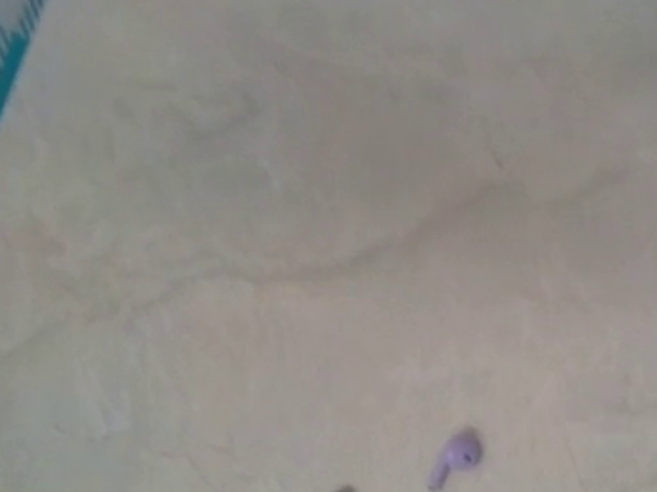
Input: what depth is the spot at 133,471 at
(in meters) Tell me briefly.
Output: 0.494 m or so.
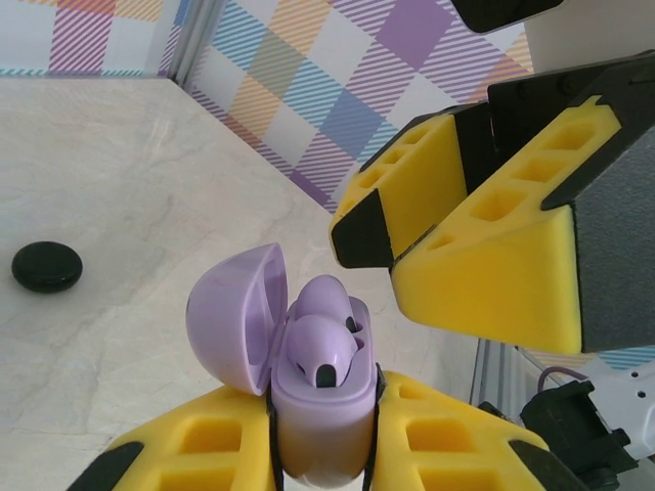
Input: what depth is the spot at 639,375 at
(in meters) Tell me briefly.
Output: 0.351 m or so.
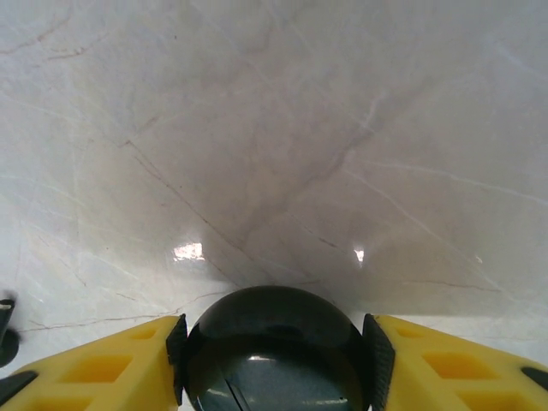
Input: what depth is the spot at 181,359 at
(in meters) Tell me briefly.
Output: 0.084 m or so.
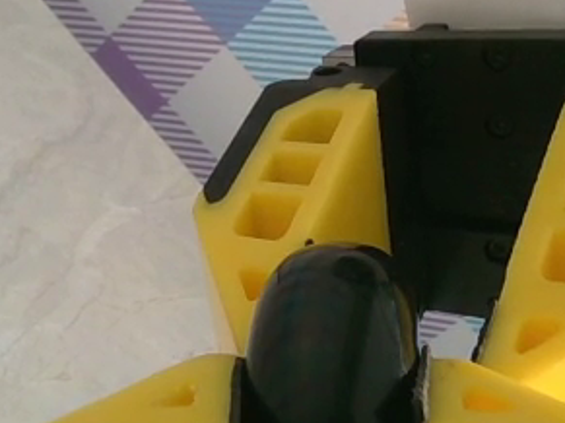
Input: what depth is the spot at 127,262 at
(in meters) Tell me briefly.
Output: 0.572 m or so.
